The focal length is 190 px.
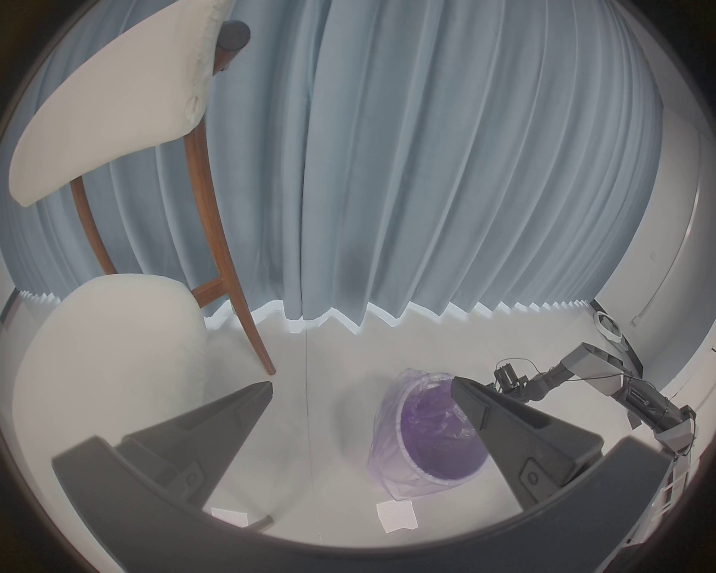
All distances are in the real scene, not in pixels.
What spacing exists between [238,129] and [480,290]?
1.030 meters

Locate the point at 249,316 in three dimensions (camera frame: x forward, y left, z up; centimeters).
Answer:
(36.4, 22.2, -6.1)

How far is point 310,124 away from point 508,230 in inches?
29.95

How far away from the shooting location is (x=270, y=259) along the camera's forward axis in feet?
2.029

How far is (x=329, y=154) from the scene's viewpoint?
1.259ft

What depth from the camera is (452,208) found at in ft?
2.006

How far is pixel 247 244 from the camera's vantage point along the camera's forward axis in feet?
1.676

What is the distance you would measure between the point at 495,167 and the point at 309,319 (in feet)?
2.699

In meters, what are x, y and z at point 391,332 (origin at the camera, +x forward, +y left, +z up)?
(0.772, -0.138, -0.185)

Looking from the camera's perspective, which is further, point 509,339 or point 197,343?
point 509,339

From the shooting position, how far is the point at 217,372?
49.9cm

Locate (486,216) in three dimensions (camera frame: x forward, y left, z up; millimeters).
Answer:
(557, -432, 236)

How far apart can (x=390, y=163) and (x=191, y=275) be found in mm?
651

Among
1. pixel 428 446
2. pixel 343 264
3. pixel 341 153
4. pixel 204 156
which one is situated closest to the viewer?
pixel 204 156

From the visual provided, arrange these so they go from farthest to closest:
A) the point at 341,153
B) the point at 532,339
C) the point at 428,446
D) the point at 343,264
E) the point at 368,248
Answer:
the point at 532,339 > the point at 343,264 > the point at 368,248 > the point at 341,153 > the point at 428,446

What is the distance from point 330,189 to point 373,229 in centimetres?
15.1

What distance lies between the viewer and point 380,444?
0.305 metres

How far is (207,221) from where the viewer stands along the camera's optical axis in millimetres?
214

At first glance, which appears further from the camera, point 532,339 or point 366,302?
point 532,339

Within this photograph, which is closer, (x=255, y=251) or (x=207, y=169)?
(x=207, y=169)

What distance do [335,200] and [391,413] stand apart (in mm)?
510

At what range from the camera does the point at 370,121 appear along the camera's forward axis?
0.383 m

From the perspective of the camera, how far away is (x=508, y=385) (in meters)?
0.410
